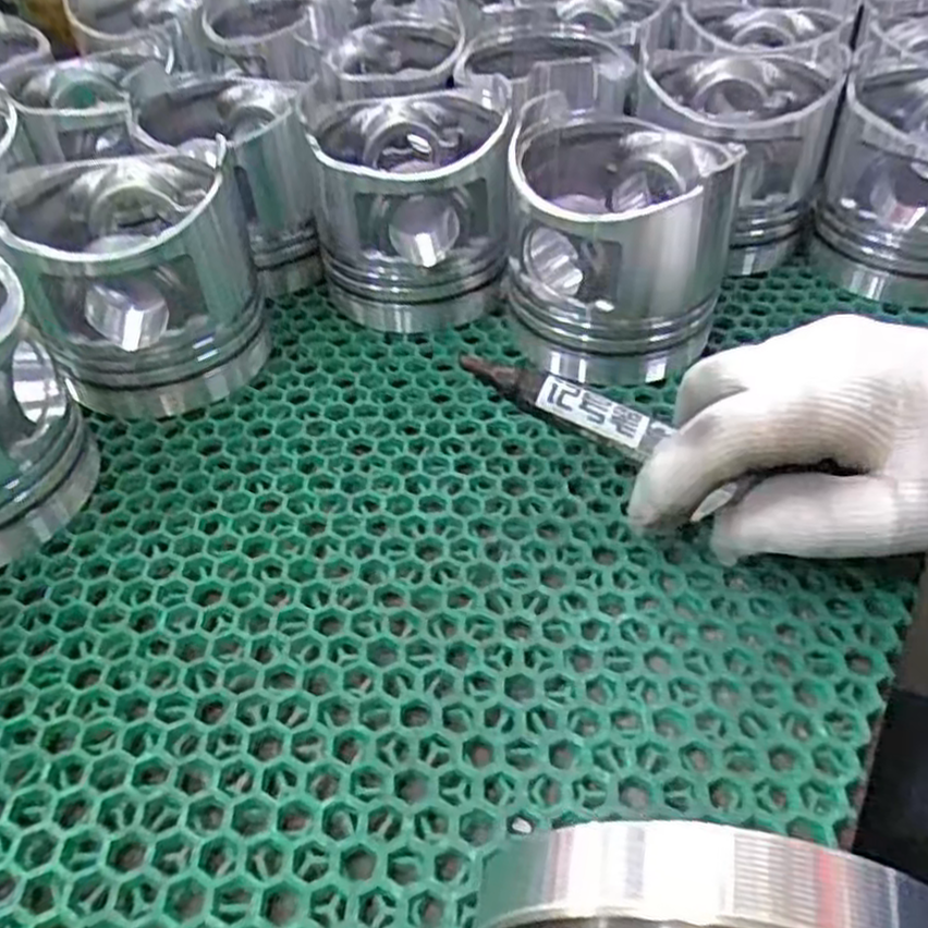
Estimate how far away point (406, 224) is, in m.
0.34
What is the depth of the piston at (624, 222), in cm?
34.3
